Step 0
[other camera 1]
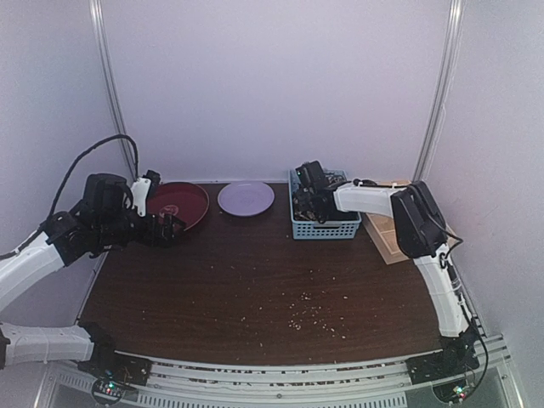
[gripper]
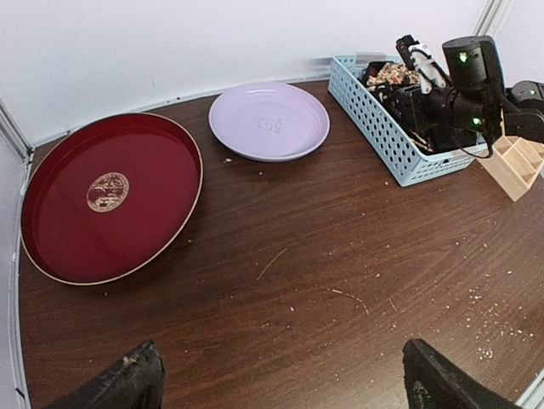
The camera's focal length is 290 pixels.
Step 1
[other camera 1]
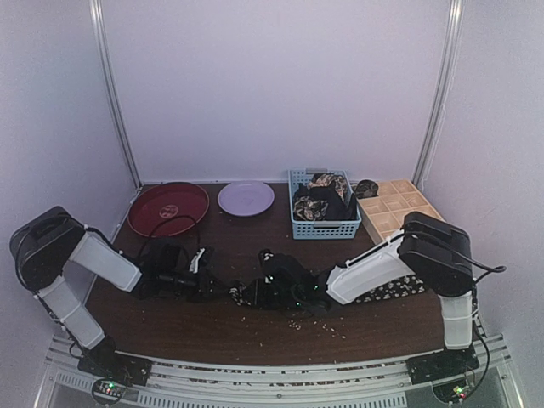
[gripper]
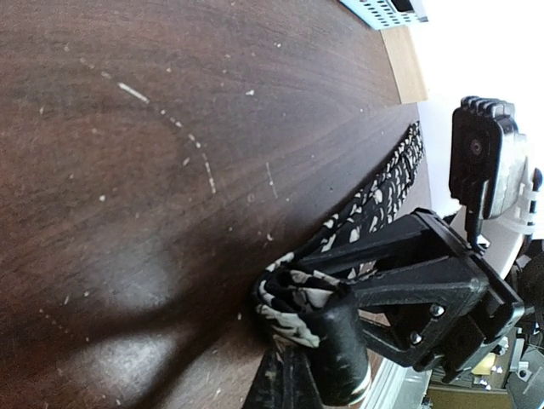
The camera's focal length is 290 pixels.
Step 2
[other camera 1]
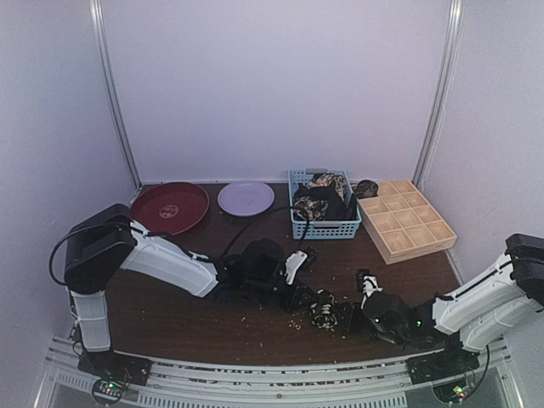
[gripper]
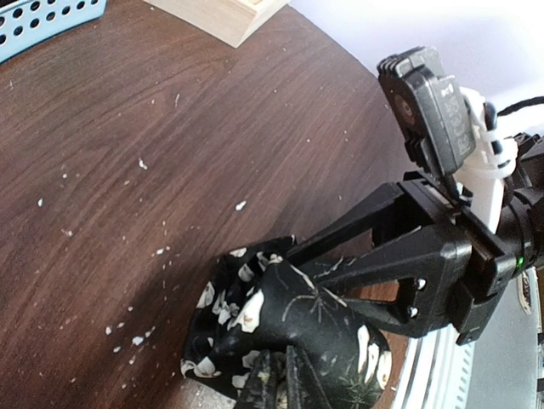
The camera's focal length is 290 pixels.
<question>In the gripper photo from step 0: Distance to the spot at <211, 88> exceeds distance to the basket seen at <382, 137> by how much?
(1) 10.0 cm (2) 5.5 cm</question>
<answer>(1) 10.0 cm</answer>
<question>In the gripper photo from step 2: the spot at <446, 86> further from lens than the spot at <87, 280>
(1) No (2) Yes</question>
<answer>(1) No</answer>
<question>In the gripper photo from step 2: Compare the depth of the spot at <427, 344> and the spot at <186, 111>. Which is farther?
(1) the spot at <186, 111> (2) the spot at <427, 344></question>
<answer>(2) the spot at <427, 344></answer>
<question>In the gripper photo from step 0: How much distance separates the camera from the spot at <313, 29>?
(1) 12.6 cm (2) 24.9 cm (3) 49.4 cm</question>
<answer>(3) 49.4 cm</answer>
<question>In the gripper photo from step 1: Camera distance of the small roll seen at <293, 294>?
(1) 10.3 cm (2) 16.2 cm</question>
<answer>(1) 10.3 cm</answer>
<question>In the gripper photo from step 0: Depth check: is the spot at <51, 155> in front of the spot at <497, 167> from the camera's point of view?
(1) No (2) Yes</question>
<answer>(2) Yes</answer>
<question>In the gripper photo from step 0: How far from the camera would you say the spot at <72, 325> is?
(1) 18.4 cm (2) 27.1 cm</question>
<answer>(2) 27.1 cm</answer>
